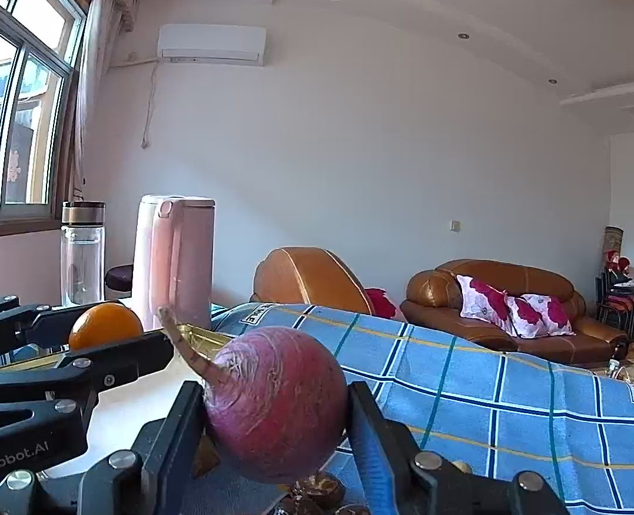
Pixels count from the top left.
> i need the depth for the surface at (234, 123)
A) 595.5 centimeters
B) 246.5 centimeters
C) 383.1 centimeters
B
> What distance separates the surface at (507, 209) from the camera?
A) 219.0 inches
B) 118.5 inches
B
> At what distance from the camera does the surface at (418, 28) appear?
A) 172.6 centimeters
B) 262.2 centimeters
B
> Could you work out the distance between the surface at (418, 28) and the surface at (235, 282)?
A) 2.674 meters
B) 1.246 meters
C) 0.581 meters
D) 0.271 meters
A
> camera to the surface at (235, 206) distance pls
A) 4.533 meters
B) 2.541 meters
B
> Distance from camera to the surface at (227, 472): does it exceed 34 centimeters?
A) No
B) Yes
A
